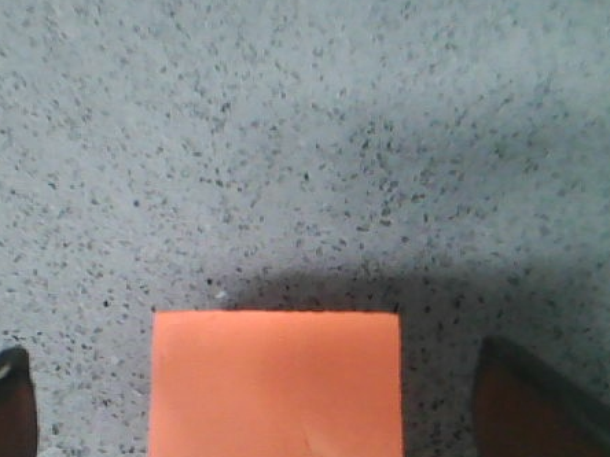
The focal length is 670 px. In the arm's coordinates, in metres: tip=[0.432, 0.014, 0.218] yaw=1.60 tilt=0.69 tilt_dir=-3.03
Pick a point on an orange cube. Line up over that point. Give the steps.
Orange cube: at (276, 432)
Going straight down, the gripper lands at: (281, 406)
Error right in the picture ≈ -0.001 m
Error up in the picture ≈ -0.005 m
Picture right, in the arm's axes = (cos(yaw), sin(yaw)) = (cos(1.60), sin(1.60)) = (-0.029, 1.000)
Picture up, in the arm's axes = (-sin(yaw), cos(yaw)) = (-1.000, -0.029)
Move = error right · picture right + error up · picture up = -0.001 · (-0.029, 1.000) + (-0.005) · (-1.000, -0.029) = (0.005, -0.001) m
Goal = tip + move = (0.432, 0.014) + (0.005, -0.001) = (0.437, 0.013) m
Length of the move = √(0.005² + (-0.001)²) = 0.005 m
Lined up already (within 0.02 m)? 0.005 < 0.02, so yes
